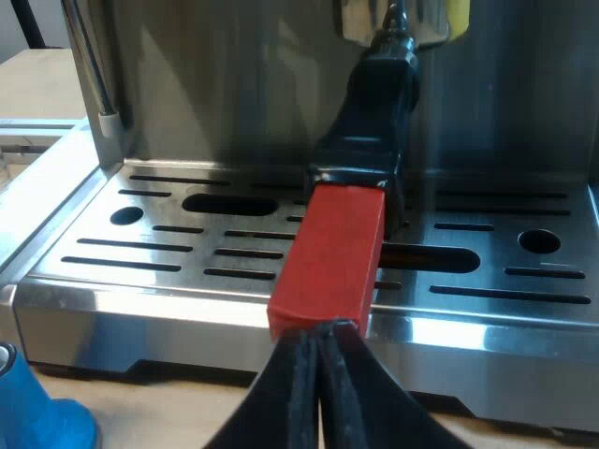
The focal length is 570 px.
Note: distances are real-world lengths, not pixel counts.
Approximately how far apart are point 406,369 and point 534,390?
52 mm

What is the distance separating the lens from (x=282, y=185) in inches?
13.46

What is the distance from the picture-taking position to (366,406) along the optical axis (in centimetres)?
8.0

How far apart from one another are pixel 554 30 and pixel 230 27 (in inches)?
6.38

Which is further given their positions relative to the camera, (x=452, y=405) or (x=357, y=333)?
(x=452, y=405)

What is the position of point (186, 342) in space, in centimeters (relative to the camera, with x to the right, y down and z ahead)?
(-5.6, 5.0, 26.4)

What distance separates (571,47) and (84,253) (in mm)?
267

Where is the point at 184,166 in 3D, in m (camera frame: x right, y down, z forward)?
(-0.078, -0.044, 0.362)

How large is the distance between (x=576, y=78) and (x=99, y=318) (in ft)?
0.856

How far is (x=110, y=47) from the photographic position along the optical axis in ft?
1.064

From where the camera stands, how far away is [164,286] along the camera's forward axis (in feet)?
0.910

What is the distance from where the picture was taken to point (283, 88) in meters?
0.319

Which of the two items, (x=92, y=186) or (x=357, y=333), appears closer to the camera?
(x=357, y=333)

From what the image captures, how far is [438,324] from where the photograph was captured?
243 millimetres

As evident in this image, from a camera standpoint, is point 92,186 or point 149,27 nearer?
point 149,27

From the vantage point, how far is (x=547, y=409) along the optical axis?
23.8 cm

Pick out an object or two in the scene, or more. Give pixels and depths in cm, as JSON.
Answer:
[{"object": "drip tray", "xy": [168, 248], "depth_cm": 30.5}, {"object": "steam wand", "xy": [94, 70], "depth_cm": 33.3}, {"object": "blue tamper", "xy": [28, 416], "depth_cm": 24.4}]

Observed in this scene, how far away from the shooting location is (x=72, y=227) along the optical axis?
1.070 ft
